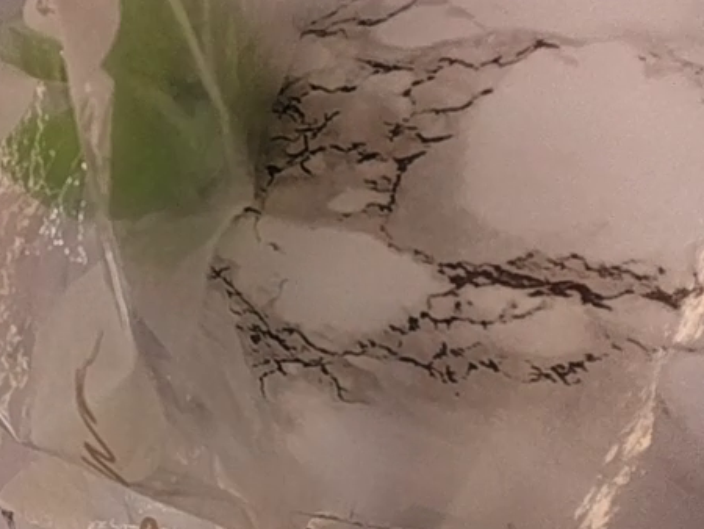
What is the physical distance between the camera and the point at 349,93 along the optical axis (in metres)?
0.132

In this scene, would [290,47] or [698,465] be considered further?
[290,47]

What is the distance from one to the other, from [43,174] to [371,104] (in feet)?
0.252

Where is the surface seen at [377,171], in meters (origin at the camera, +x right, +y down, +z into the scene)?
(0.006, -0.021, 0.121)

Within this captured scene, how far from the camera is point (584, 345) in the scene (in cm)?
8.6

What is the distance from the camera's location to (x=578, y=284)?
3.50 inches

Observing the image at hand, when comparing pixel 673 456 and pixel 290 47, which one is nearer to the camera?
pixel 673 456

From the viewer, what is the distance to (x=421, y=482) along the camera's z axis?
0.319ft

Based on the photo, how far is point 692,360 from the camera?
0.074 meters

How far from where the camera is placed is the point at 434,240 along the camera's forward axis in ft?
0.356

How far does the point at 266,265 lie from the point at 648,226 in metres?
0.090

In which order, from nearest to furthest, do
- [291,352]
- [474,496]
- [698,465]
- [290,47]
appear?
1. [698,465]
2. [474,496]
3. [291,352]
4. [290,47]

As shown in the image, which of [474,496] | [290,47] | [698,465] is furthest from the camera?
[290,47]

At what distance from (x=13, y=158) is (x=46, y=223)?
0.54 inches

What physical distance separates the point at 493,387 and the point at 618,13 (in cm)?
7.8

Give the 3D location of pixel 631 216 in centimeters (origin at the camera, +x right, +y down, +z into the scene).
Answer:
(4.9, -0.9, 8.5)

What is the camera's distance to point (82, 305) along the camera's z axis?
0.082 meters

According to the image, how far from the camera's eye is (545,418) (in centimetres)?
8.7

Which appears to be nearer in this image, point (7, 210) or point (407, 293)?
point (7, 210)

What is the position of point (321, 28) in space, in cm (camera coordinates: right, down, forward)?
(-0.7, -6.7, 14.4)

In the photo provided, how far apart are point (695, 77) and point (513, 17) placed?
42 mm

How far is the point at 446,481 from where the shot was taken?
9.4cm
